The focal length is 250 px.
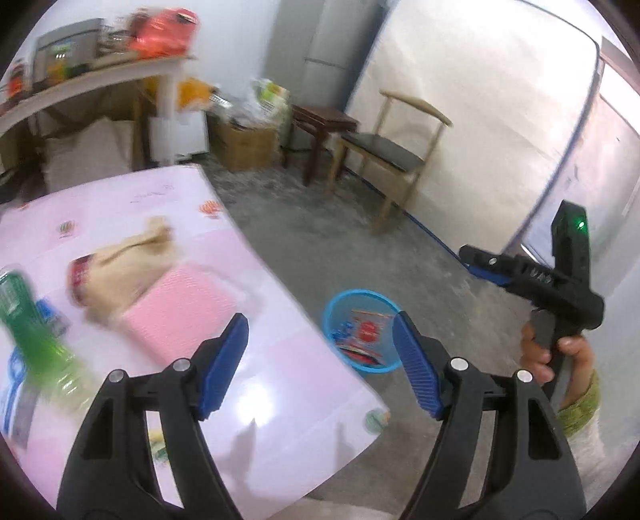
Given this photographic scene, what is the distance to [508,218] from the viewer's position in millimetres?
1043

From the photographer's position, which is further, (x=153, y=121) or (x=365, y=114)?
(x=365, y=114)

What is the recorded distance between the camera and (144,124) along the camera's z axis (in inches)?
40.12

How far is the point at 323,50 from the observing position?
48.79 inches

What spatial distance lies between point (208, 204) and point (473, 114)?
1.40m

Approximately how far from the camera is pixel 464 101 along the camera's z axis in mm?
1014

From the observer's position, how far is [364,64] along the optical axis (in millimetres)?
1408

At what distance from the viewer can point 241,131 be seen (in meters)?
1.21

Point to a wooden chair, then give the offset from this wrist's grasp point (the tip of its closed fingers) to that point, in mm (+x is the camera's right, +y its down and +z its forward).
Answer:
[396, 159], offset (347, -474, 907)

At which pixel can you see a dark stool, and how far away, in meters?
(320, 119), 1.174 meters

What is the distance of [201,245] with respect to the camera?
0.32 metres

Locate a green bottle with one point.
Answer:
[28,320]

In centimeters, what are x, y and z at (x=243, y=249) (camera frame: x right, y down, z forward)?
(-11.1, -0.8, 33.9)

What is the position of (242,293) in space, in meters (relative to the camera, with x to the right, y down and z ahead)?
(-0.096, 0.046, 0.287)

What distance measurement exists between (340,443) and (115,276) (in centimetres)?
27.2

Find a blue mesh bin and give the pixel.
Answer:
[340,308]

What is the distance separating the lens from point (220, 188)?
1225 millimetres

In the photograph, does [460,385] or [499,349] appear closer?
[460,385]

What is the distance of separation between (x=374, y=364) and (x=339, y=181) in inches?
49.26

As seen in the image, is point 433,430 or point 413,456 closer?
point 413,456

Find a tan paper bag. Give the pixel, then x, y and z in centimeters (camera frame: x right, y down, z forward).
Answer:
[128, 259], at (-19.7, 0.5, 19.6)

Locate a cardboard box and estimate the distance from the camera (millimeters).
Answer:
(244, 143), 1272 millimeters

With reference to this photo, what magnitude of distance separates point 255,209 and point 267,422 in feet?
3.57
